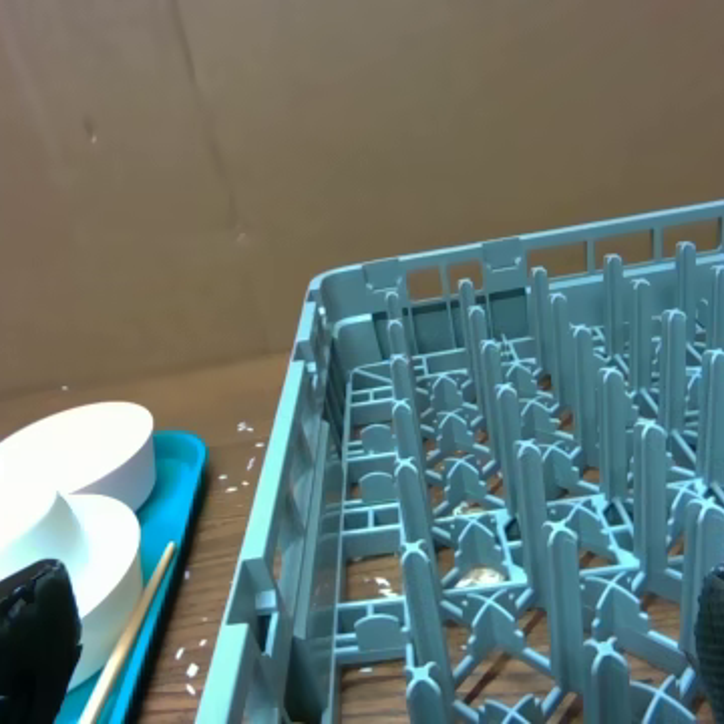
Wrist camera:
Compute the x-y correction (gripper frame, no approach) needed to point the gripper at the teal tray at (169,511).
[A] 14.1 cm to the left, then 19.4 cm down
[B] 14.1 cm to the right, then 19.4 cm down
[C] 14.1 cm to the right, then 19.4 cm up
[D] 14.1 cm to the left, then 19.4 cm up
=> A
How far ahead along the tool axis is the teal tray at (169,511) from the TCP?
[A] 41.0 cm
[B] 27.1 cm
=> B
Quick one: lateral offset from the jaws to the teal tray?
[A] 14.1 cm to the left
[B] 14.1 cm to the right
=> A
